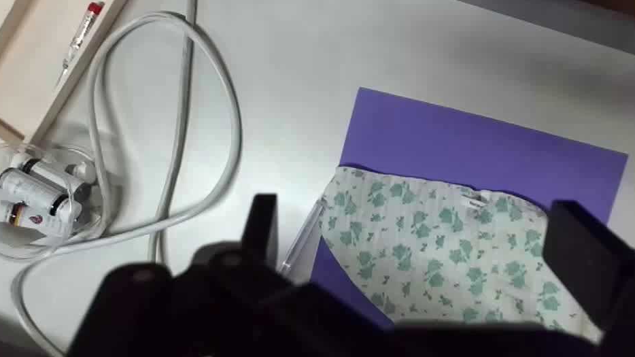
The point at (264, 295) nearer to the lens than the cloth near (447, 244)?
a. No b. Yes
b. Yes
distance from camera to the wooden tray near (12, 13)?
a. 0.957 m b. 1.760 m c. 0.520 m
c. 0.520 m
the depth at the point at (63, 71)?
a. 1.050 m b. 2.079 m c. 4.118 m d. 0.530 m
d. 0.530 m
